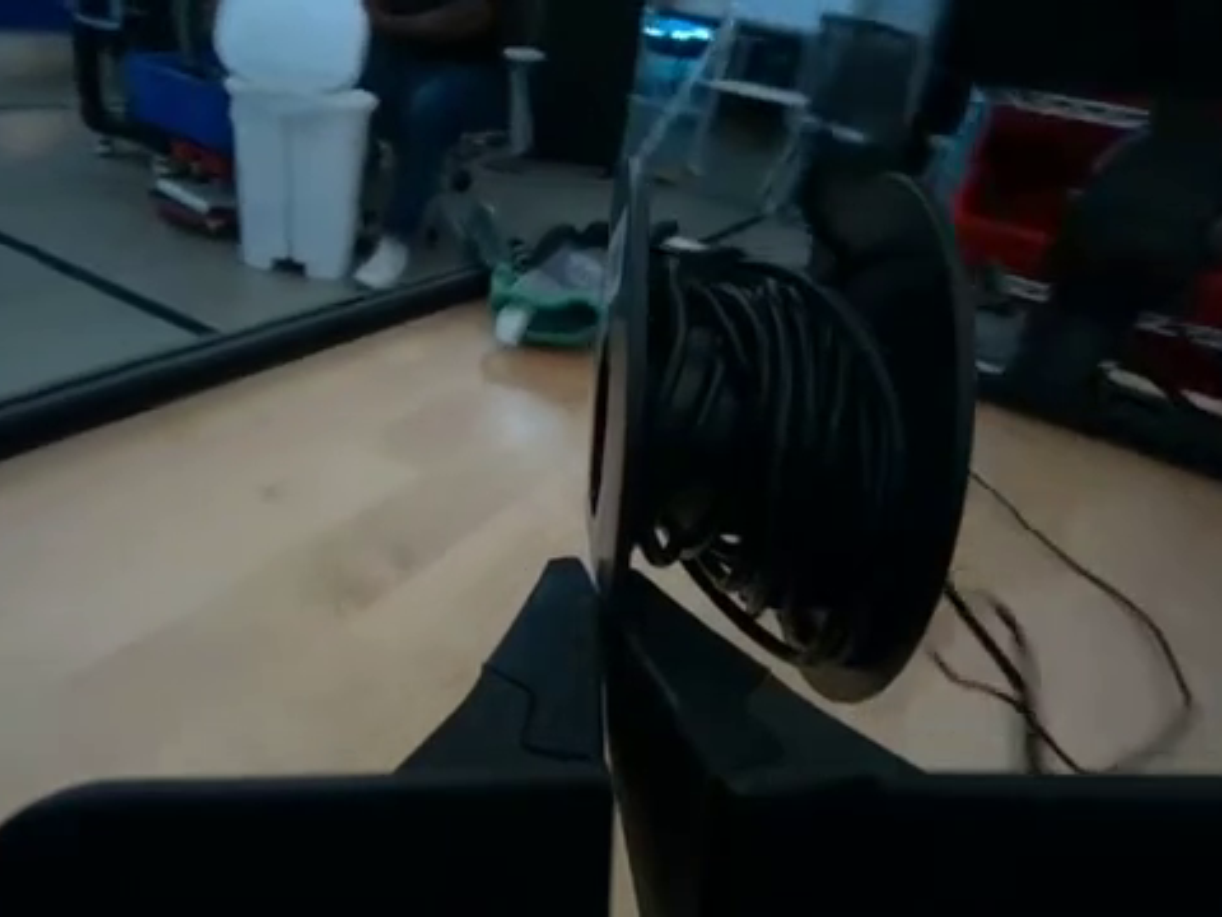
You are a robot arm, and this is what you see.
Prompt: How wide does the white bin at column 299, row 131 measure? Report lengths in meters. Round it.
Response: 0.39 meters

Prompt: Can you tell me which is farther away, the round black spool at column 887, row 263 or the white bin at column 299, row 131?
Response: the white bin

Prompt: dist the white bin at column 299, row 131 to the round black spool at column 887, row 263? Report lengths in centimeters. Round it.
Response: 275 centimeters

